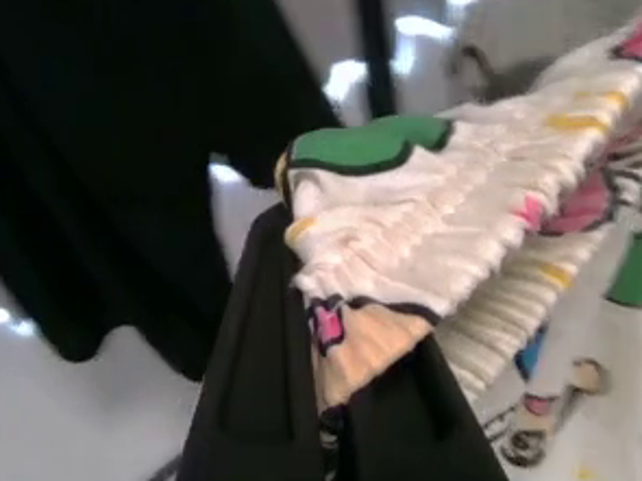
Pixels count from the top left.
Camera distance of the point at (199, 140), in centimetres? 58.9
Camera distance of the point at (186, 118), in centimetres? 57.1
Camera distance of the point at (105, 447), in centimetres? 114.9
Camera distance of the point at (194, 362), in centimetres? 83.7
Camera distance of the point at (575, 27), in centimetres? 111.7
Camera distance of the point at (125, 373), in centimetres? 123.6
